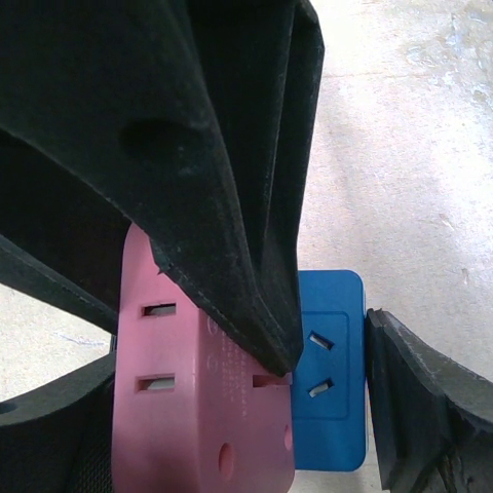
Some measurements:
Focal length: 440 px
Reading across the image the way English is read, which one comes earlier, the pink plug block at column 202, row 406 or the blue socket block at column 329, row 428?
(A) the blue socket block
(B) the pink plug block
B
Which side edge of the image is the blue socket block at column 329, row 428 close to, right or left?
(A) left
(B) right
B
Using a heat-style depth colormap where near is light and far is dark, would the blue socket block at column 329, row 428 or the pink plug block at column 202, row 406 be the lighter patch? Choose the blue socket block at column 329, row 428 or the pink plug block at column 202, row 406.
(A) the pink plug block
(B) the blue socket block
A
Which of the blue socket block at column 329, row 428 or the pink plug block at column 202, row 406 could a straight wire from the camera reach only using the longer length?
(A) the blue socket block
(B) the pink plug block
A
